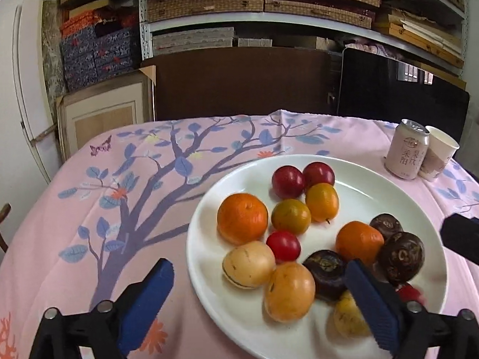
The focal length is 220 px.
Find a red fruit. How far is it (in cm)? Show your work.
Pixel: (287, 177)
Edges: (272, 183), (304, 181)
Apparent size = √((304 − 272)² + (183 − 181)²) = 32 px
Actual size ≈ 3.7 cm
Depth = focal length × actual size ÷ apparent size = 220 × 3.7 ÷ 32 = 25.4 cm
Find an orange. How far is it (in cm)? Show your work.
Pixel: (241, 216)
Edges: (217, 219), (268, 219)
Apparent size = 268 − 217 = 51 px
Actual size ≈ 4.5 cm
Depth = focal length × actual size ÷ apparent size = 220 × 4.5 ÷ 51 = 19.4 cm
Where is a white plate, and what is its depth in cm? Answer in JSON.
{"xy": [307, 347], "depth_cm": 13.2}
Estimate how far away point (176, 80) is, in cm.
86.1
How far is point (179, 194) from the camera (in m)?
0.263
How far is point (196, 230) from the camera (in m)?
0.185
